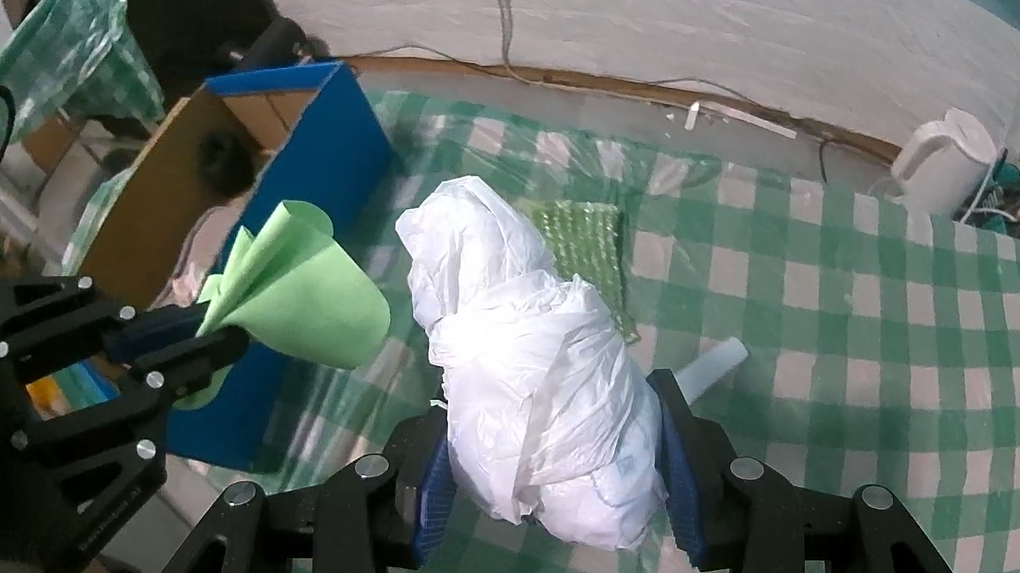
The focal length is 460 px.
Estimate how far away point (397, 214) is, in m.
0.34
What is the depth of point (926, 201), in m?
0.61
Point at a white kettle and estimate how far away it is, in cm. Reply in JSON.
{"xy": [944, 162], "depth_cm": 53.7}
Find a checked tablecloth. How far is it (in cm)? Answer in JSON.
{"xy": [837, 351], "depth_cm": 28.3}
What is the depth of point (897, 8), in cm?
51.2
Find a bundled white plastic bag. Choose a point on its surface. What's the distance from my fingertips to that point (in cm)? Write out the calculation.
Where the fingertips would meet: pixel (561, 393), depth: about 12.9 cm
Bundled white plastic bag: pixel (533, 372), depth: about 8.6 cm
Forward = object depth - fingertip depth = 8.6 - 12.9 = -4.3 cm
Right of the fingertips: about -0.6 cm
Down from the fingertips: about -1.7 cm
Total distance = sqrt(forward^2 + right^2 + down^2) = sqrt((-4.3)^2 + (-0.6)^2 + (-1.7)^2) = 4.7 cm
